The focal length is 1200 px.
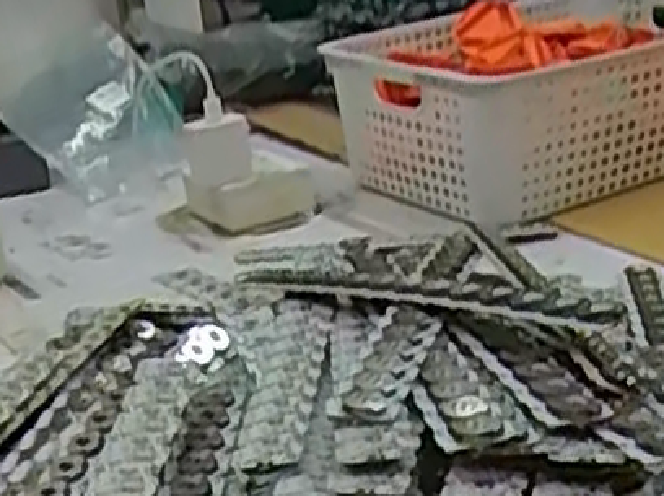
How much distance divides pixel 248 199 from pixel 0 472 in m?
0.492

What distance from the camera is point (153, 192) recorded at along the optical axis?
1105mm

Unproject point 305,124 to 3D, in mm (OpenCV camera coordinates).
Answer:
(-31, -142, 1387)

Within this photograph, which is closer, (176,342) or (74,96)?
(176,342)

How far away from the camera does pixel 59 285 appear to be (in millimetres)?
917

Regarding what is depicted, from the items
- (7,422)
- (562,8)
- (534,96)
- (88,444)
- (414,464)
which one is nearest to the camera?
(414,464)

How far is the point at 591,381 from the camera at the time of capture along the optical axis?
48.9 centimetres

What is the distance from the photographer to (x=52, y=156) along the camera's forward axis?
1.150m

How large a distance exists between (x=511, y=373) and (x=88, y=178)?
73.9 cm

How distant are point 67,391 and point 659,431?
306 millimetres

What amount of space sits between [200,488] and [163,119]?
0.724 meters

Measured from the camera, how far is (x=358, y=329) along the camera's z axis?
1.931 feet

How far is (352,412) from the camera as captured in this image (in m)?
0.479

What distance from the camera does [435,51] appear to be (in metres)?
1.127

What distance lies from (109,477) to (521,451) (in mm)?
180

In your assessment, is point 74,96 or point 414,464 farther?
point 74,96

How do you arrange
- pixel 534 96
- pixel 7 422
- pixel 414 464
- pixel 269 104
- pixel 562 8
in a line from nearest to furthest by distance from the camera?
pixel 414 464
pixel 7 422
pixel 534 96
pixel 562 8
pixel 269 104

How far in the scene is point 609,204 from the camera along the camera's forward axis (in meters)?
0.988

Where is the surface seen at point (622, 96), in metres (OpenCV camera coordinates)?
(0.228, -0.118, 0.943)

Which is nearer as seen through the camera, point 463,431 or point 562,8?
point 463,431

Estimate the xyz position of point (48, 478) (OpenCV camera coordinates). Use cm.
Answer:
(-12.5, 10.2, 52.5)

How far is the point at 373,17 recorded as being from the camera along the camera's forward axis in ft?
4.114

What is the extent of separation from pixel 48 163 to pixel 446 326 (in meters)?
0.675
